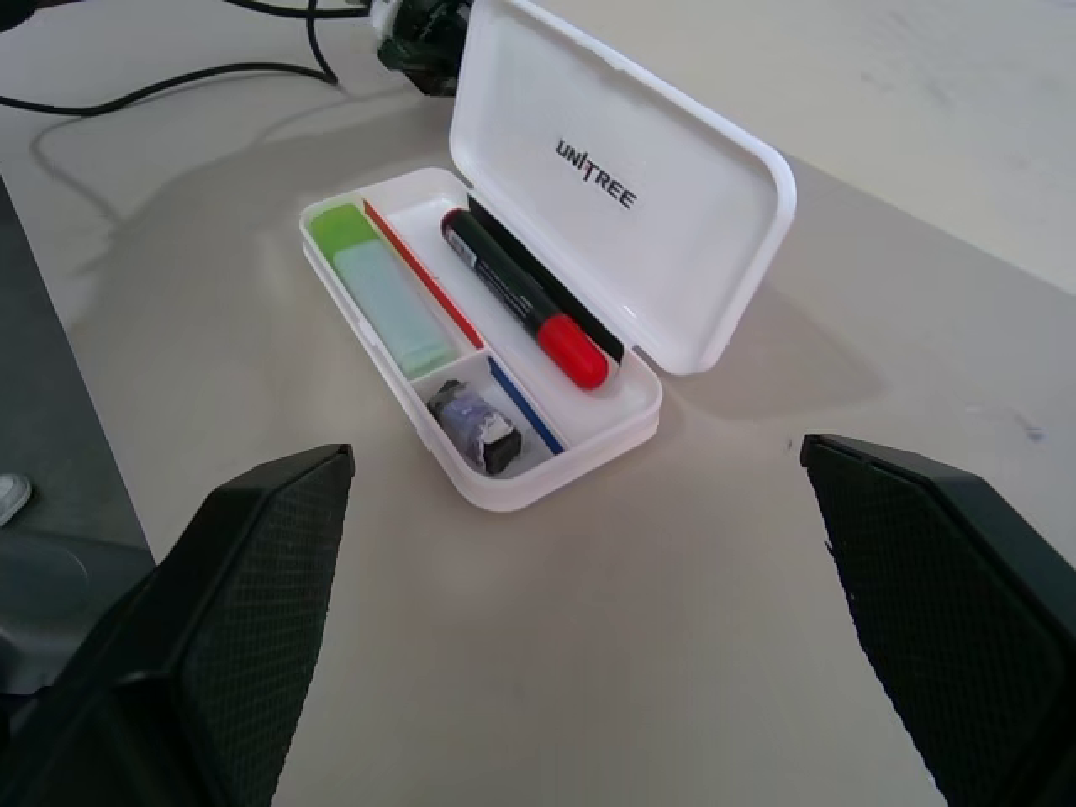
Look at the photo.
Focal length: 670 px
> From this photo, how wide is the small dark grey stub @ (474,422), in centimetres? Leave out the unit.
2.1
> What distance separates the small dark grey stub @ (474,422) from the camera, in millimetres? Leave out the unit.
253
